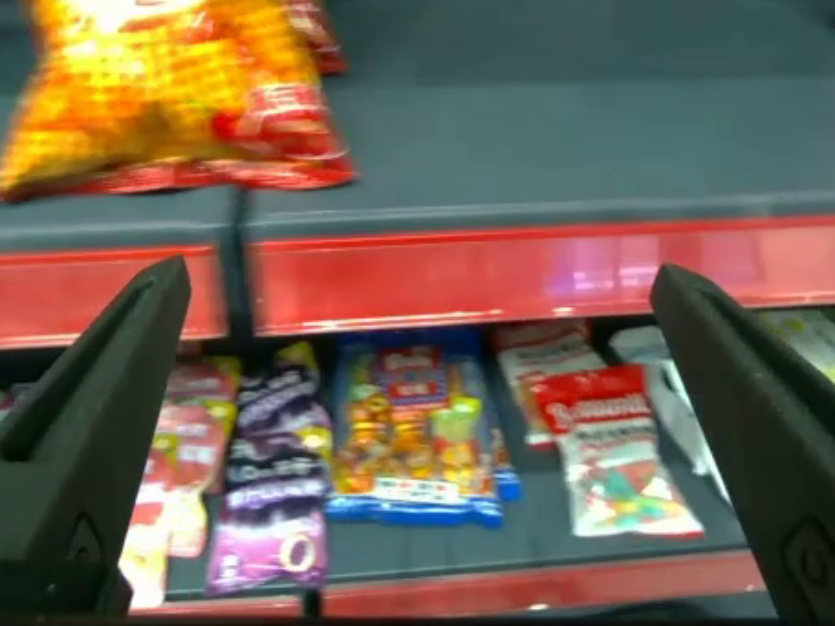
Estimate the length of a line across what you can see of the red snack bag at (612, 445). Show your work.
Physical span: about 16.4 cm
Opposite edges: (590, 372), (638, 531)
Apparent span = sqrt((638 - 590)^2 + (531 - 372)^2) = 166 px
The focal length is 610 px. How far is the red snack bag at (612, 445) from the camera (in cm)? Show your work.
Depth = focal length * physical span / apparent span = 610 * 16.4 / 166 = 60.3 cm
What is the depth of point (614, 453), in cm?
58.6
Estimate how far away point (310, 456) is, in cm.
59.3
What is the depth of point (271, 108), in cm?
24.6
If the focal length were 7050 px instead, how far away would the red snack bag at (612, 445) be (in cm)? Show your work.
Depth = focal length * physical span / apparent span = 7050 * 16.4 / 166 = 696.5 cm
